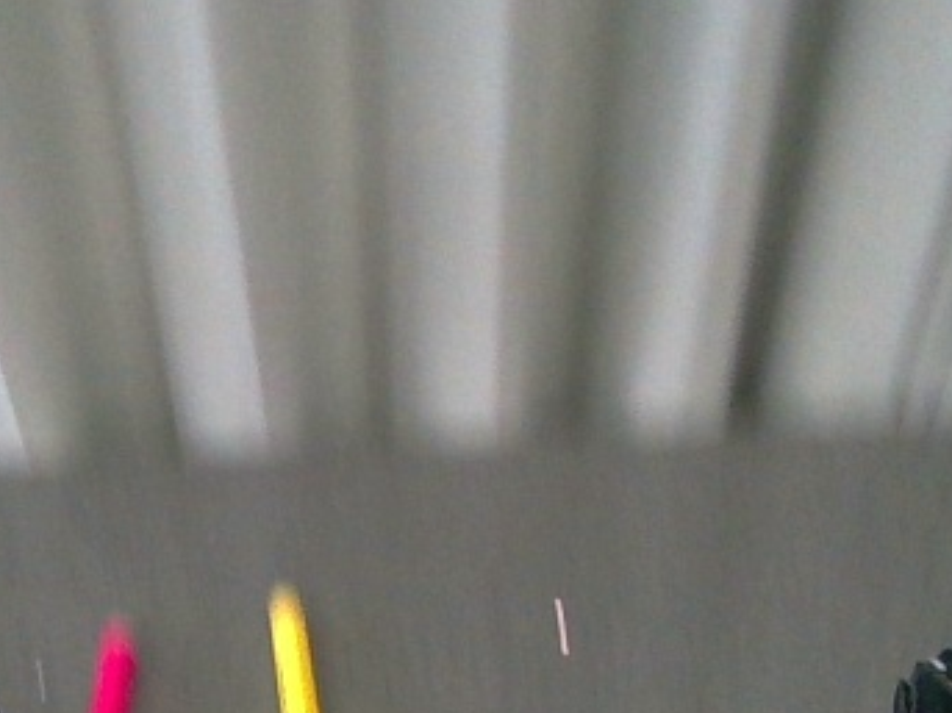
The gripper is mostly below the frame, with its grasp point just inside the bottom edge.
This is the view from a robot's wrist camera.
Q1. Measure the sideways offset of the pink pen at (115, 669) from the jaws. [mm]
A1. 106 left

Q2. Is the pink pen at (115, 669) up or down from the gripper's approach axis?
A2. down

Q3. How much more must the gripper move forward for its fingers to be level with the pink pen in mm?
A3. 283

